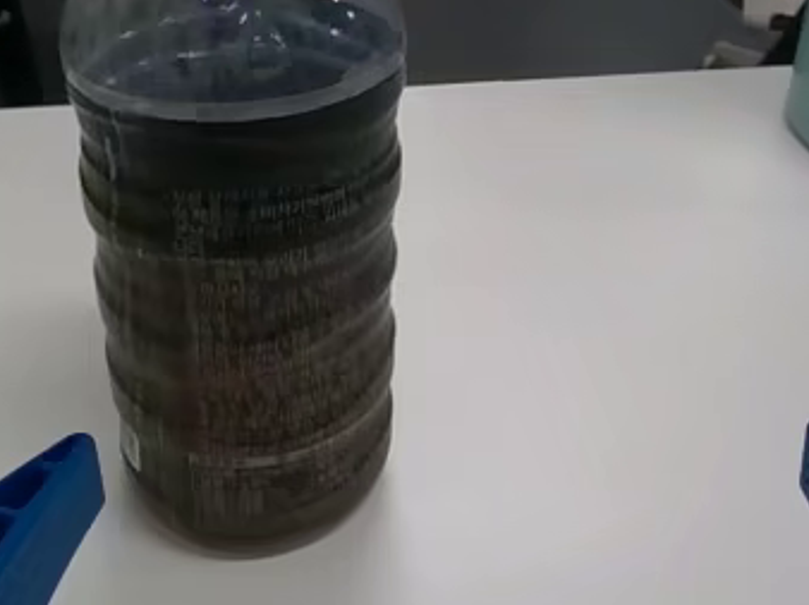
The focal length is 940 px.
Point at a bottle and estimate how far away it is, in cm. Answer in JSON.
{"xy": [235, 75], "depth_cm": 16.3}
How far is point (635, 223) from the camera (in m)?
0.37
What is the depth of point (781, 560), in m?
0.23
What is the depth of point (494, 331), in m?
0.31
